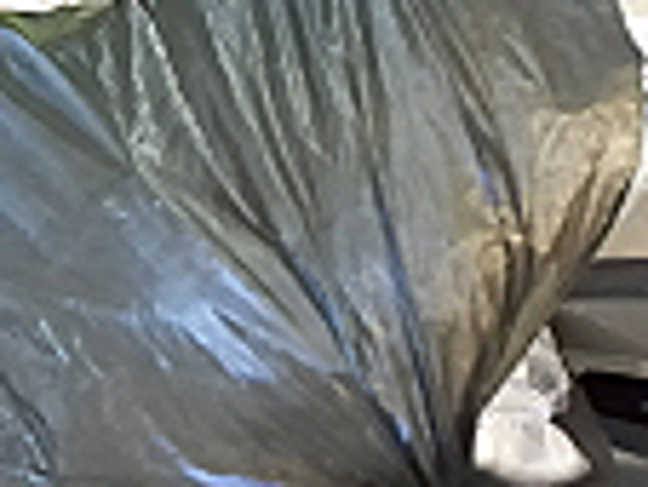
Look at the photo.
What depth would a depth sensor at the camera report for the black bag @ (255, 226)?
The black bag @ (255, 226) sits about 13.0 cm away.
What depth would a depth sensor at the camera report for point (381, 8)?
Point (381, 8) sits about 13.8 cm away.
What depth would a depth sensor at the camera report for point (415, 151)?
Point (415, 151) sits about 13.1 cm away.
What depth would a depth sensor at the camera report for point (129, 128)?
Point (129, 128) sits about 14.0 cm away.
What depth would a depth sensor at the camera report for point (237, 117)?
Point (237, 117) sits about 13.6 cm away.
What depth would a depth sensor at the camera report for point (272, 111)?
Point (272, 111) sits about 13.6 cm away.
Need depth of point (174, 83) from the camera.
I'd say 14.0 cm.
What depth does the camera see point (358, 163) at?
I'd say 13.1 cm.
